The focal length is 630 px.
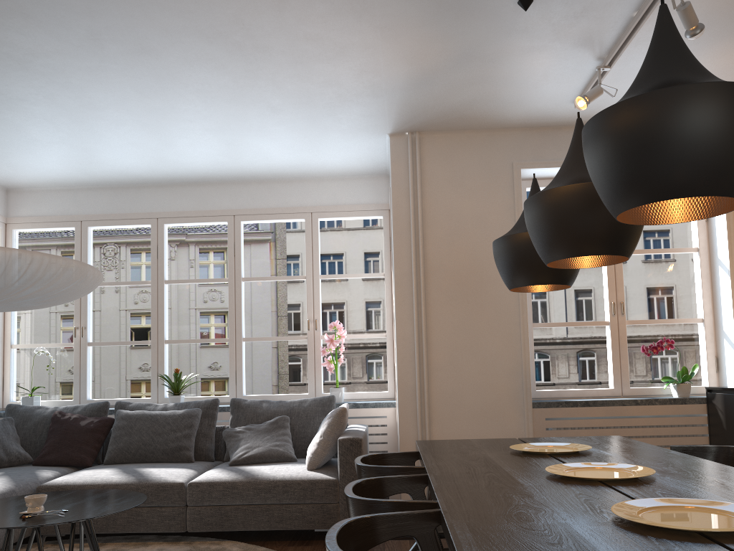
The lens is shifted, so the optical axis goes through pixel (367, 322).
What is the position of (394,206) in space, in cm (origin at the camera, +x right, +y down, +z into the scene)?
(20, -85, 461)

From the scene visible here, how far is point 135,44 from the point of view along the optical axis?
3311 mm

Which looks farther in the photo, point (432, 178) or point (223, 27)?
point (432, 178)

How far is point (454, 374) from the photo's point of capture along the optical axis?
4.50 m

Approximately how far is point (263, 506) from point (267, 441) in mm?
666

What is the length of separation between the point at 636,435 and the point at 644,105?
3.53 m

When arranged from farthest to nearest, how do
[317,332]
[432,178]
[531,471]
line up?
[317,332]
[432,178]
[531,471]

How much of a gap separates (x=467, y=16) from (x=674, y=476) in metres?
2.33

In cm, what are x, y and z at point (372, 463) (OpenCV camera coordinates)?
(3, 65, 295)

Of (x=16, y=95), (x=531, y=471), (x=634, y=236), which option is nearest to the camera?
(x=634, y=236)

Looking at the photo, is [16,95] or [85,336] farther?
[85,336]

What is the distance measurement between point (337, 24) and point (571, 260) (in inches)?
68.7

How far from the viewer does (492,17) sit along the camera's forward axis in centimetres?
315

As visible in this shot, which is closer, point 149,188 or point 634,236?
point 634,236

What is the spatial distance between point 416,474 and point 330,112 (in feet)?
9.08

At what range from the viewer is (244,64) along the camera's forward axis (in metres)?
3.56

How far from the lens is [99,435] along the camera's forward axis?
15.5 ft

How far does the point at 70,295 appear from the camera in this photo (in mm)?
3370

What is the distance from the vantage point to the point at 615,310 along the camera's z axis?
4698mm

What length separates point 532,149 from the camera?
461 centimetres

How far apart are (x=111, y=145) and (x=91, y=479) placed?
7.94ft

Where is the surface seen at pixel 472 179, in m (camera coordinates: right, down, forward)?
(0.76, -1.05, 4.61)

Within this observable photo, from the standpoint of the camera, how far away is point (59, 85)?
3737mm
